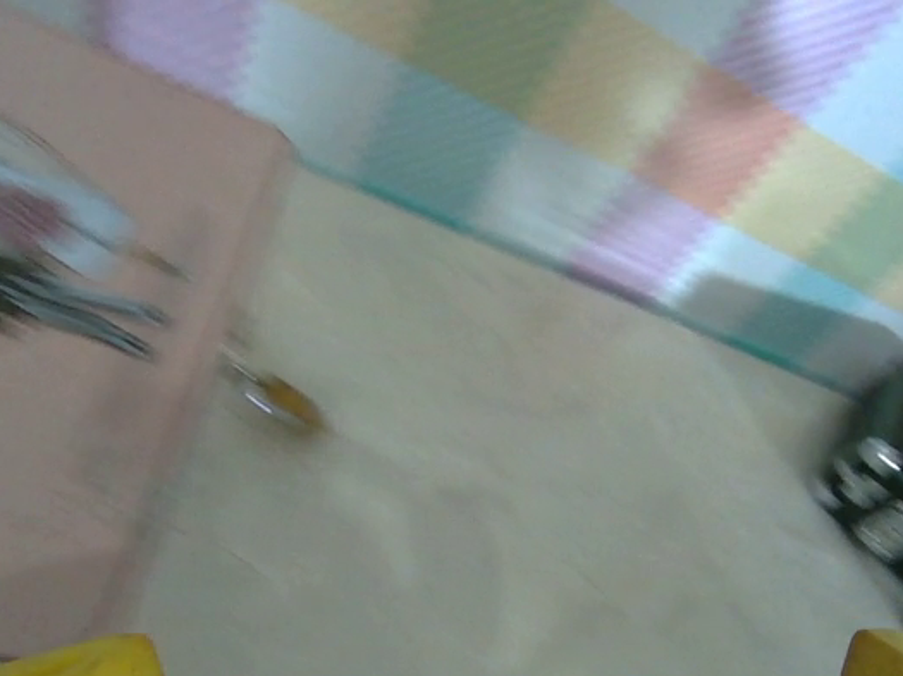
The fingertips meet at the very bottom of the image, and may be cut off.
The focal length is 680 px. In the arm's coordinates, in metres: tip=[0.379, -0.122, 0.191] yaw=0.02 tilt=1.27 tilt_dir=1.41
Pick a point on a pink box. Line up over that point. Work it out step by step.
Pink box: pixel (57, 448)
Where the gripper would land: below the picture
Offset right in the picture ≈ -0.079 m
Offset up in the picture ≈ 0.074 m
Picture right, in the arm's axes = (cos(yaw), sin(yaw)) = (cos(0.02), sin(0.02)) = (1.000, 0.020)
Picture up, in the arm's axes = (-sin(yaw), cos(yaw)) = (-0.020, 1.000)
Move = offset right × picture right + offset up × picture up = -0.079 × (1.000, 0.020) + 0.074 × (-0.020, 1.000) = (-0.080, 0.072) m
New position = tip + move = (0.379, -0.122) + (-0.080, 0.072) = (0.299, -0.050) m
Length of the move = √((-0.080)² + 0.072²) = 0.108 m
Lined up already (within 0.02 m)? 0.108 ≥ 0.02, so no
